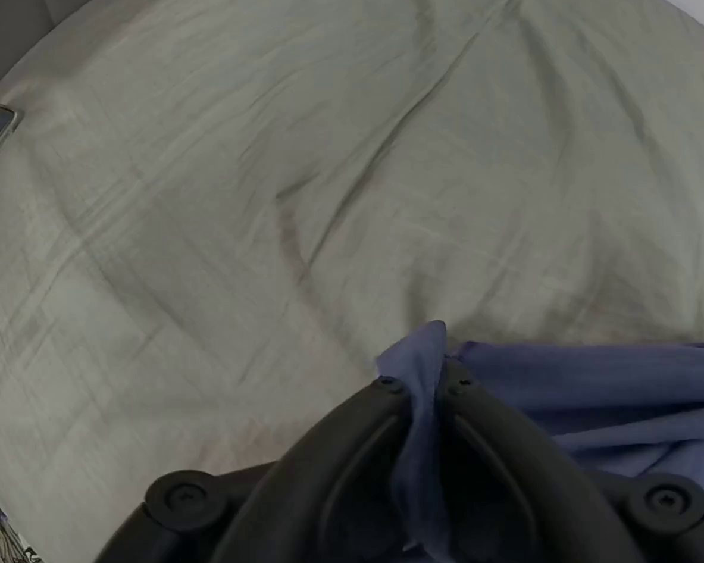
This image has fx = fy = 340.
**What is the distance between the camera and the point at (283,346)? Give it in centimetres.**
13.1 cm

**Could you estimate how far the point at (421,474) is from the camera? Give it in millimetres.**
89 mm

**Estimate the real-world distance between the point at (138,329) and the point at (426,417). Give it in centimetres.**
12.2 cm

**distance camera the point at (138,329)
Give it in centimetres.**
13.4 cm

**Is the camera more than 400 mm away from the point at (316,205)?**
no

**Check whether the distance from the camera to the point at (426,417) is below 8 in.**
yes

